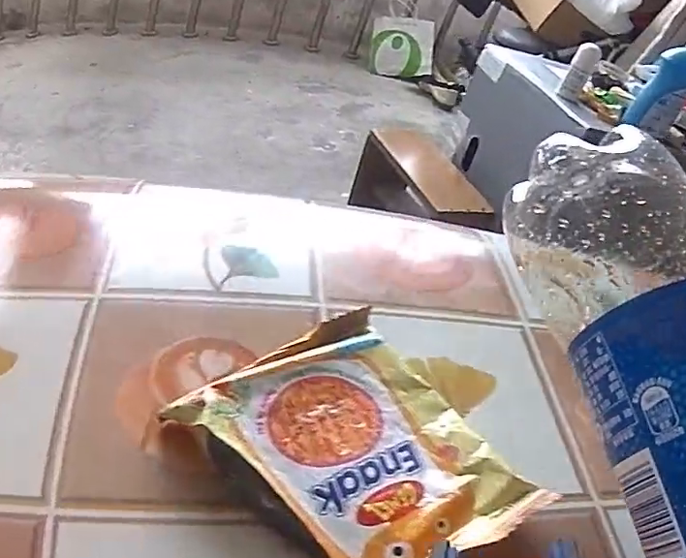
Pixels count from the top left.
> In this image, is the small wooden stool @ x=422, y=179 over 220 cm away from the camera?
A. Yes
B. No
B
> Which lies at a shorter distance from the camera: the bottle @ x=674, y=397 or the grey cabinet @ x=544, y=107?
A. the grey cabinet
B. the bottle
B
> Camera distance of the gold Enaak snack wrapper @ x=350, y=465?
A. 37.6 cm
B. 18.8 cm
B
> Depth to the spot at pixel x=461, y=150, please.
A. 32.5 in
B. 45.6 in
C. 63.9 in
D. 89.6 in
B
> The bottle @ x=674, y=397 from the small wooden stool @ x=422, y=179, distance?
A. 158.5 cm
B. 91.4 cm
B
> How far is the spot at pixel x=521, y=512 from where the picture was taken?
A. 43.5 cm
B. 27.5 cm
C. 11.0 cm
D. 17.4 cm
D
